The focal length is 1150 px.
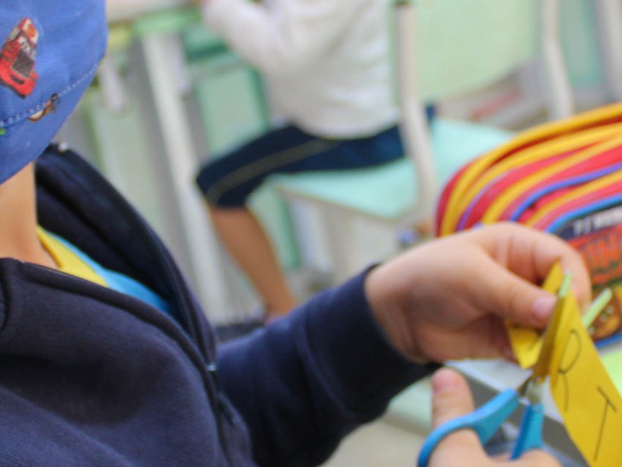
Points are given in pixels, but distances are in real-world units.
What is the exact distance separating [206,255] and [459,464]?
1.79m

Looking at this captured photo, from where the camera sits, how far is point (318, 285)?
2.75 meters

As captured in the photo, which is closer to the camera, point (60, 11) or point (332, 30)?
point (60, 11)

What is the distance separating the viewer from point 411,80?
1824 millimetres

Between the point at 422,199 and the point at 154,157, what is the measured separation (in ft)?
2.49

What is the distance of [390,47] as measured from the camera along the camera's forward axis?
1834mm

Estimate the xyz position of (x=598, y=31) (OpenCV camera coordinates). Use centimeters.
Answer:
(93, -65, 373)

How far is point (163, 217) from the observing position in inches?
102

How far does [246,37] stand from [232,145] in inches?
28.8

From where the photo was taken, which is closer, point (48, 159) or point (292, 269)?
point (48, 159)

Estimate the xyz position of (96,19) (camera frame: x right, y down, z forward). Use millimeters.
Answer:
(-117, -116, 619)

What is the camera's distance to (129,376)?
2.06ft

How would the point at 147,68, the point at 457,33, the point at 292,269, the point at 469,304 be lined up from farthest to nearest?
the point at 292,269 → the point at 147,68 → the point at 457,33 → the point at 469,304

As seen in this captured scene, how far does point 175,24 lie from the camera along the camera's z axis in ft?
7.09

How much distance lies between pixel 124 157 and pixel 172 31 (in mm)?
438

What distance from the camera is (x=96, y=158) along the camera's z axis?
253cm

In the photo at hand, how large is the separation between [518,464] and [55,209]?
1.12 feet

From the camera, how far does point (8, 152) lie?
57 centimetres

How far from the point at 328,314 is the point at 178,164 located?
1484mm

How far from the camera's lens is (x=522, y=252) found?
743 mm

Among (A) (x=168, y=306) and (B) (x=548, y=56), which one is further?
(B) (x=548, y=56)

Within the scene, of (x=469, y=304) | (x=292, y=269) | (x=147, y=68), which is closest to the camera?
(x=469, y=304)

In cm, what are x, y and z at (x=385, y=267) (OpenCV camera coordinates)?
(5, 2, 83)
